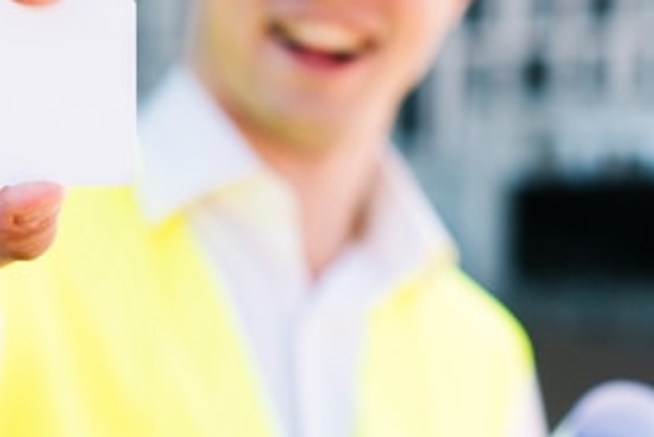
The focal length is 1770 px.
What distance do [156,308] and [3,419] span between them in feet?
0.74

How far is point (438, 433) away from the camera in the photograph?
83.6 inches

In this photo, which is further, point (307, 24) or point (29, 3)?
point (307, 24)

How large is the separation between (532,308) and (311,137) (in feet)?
24.6

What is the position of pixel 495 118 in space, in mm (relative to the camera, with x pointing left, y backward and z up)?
(-3985, -42268, 2377)

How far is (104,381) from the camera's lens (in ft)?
5.99

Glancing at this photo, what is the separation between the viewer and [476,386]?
7.39 feet

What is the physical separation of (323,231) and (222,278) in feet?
0.79

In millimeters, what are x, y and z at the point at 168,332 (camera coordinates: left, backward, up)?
(170, -1894, -122)

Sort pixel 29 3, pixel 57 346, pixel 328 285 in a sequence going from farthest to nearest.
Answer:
pixel 328 285 > pixel 57 346 > pixel 29 3

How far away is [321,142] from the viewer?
7.08 feet

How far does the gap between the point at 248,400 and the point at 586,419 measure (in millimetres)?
374

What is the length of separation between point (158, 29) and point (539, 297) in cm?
773

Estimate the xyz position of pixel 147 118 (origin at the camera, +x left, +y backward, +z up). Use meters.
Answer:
(0.22, -2.17, 0.12)

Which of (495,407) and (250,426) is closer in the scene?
(250,426)

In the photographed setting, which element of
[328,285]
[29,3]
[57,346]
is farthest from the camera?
[328,285]

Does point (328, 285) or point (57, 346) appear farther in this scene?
point (328, 285)

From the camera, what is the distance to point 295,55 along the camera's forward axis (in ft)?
6.83

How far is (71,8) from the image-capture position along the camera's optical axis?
1258 millimetres

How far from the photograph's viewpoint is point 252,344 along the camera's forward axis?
79.1 inches

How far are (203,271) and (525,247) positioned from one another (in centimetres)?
1505

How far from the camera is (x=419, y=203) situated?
2308mm

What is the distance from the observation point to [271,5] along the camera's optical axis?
2066mm
